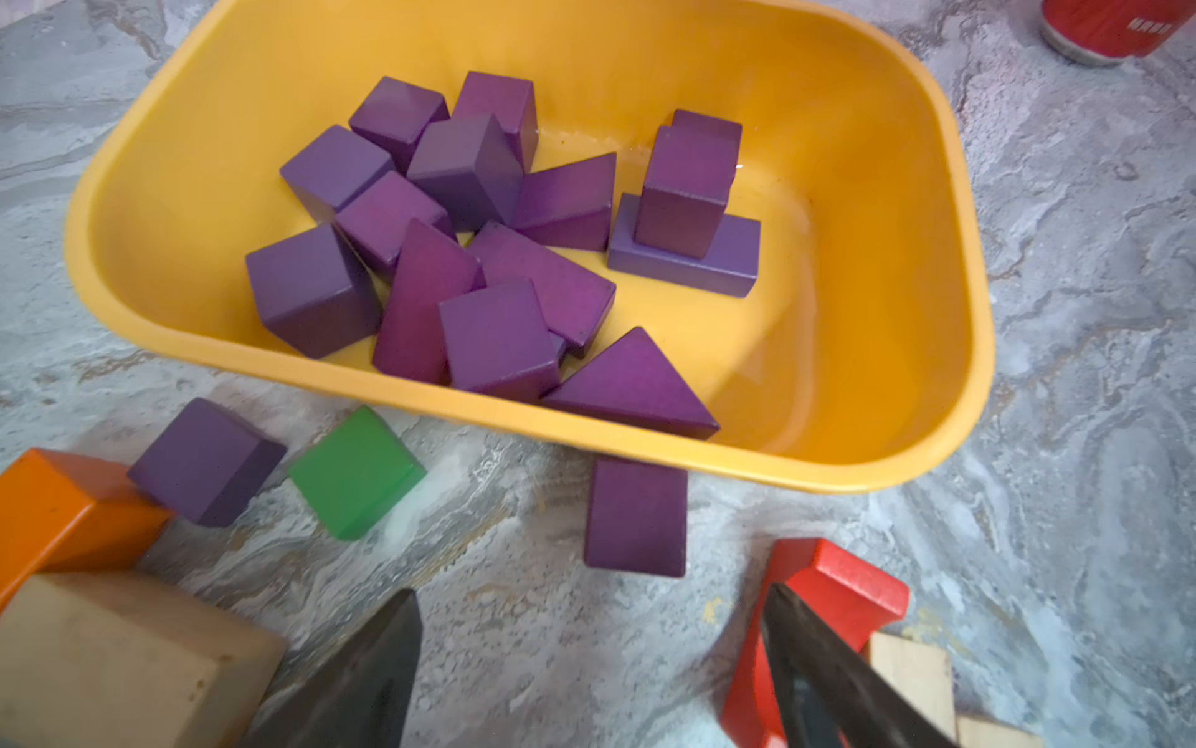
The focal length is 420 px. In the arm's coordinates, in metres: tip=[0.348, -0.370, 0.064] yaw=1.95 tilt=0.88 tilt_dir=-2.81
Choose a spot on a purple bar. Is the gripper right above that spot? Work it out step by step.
Purple bar: pixel (638, 515)
Spot straight below the gripper: (585, 590)
Offset right in the image ≈ 0.014 m
Offset up in the image ≈ 0.020 m
Image right, in the arm's axes = (cos(yaw), sin(yaw)) = (cos(1.95), sin(1.95)) = (-0.370, 0.929)
Image up, in the arm's axes = (-sin(yaw), cos(yaw)) = (-0.929, -0.370)
Move = offset right × image right + offset up × image up = 0.014 × (-0.370, 0.929) + 0.020 × (-0.929, -0.370) = (-0.024, 0.006) m
New position = tip + move = (0.348, -0.370) + (-0.024, 0.006) = (0.324, -0.364) m
Distance to move = √((-0.024)² + 0.006²) = 0.025 m
Lined up (within 0.02 m)? 0.025 ≥ 0.02, so no
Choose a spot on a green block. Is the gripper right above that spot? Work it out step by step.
Green block: pixel (356, 472)
Spot straight below the gripper: (585, 590)
Offset right in the image ≈ -0.076 m
Offset up in the image ≈ 0.034 m
Image right, in the arm's axes = (cos(yaw), sin(yaw)) = (cos(1.95), sin(1.95)) = (-0.370, 0.929)
Image up, in the arm's axes = (-sin(yaw), cos(yaw)) = (-0.929, -0.370)
Move = offset right × image right + offset up × image up = -0.076 × (-0.370, 0.929) + 0.034 × (-0.929, -0.370) = (-0.003, -0.083) m
New position = tip + move = (0.348, -0.370) + (-0.003, -0.083) = (0.345, -0.453) m
Distance to move = √((-0.003)² + (-0.083)²) = 0.083 m
Lined up (within 0.02 m)? 0.083 ≥ 0.02, so no
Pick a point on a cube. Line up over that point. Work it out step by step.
Cube: pixel (207, 459)
Spot straight below the gripper: (585, 590)
Offset right in the image ≈ -0.124 m
Offset up in the image ≈ 0.038 m
Image right, in the arm's axes = (cos(yaw), sin(yaw)) = (cos(1.95), sin(1.95)) = (-0.370, 0.929)
Image up, in the arm's axes = (-sin(yaw), cos(yaw)) = (-0.929, -0.370)
Move = offset right × image right + offset up × image up = -0.124 × (-0.370, 0.929) + 0.038 × (-0.929, -0.370) = (0.011, -0.129) m
New position = tip + move = (0.348, -0.370) + (0.011, -0.129) = (0.359, -0.499) m
Distance to move = √(0.011² + (-0.129)²) = 0.129 m
Lined up to begin with (within 0.02 m)? 0.129 ≥ 0.02, so no
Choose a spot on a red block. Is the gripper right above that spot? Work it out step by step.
Red block: pixel (835, 595)
Spot straight below the gripper: (585, 590)
Offset right in the image ≈ 0.072 m
Offset up in the image ≈ -0.001 m
Image right, in the arm's axes = (cos(yaw), sin(yaw)) = (cos(1.95), sin(1.95)) = (-0.370, 0.929)
Image up, in the arm's axes = (-sin(yaw), cos(yaw)) = (-0.929, -0.370)
Move = offset right × image right + offset up × image up = 0.072 × (-0.370, 0.929) + (-0.001) × (-0.929, -0.370) = (-0.026, 0.067) m
New position = tip + move = (0.348, -0.370) + (-0.026, 0.067) = (0.322, -0.303) m
Distance to move = √((-0.026)² + 0.067²) = 0.072 m
Lined up (within 0.02 m)? 0.072 ≥ 0.02, so no
